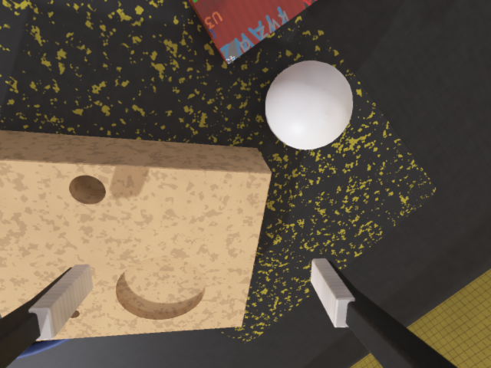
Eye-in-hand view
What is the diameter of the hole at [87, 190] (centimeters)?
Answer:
1.5
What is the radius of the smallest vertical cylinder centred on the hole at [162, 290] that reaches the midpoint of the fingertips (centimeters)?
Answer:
4.3
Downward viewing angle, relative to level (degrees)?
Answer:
60
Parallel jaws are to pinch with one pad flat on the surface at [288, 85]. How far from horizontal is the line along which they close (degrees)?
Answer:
27
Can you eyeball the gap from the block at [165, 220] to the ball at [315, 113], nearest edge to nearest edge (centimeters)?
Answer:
1.4
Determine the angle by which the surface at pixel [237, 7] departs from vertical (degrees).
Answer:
81
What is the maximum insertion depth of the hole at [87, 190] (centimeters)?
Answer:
1.5
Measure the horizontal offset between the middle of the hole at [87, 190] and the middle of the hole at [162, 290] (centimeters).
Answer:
7.2
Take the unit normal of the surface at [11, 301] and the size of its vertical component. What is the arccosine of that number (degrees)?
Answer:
0
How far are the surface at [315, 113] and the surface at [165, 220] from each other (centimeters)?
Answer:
8.8
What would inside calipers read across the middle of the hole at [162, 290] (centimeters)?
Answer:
5.0
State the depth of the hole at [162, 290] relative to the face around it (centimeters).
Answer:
0.5
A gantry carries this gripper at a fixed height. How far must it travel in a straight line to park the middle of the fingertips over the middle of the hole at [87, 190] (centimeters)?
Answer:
5.9
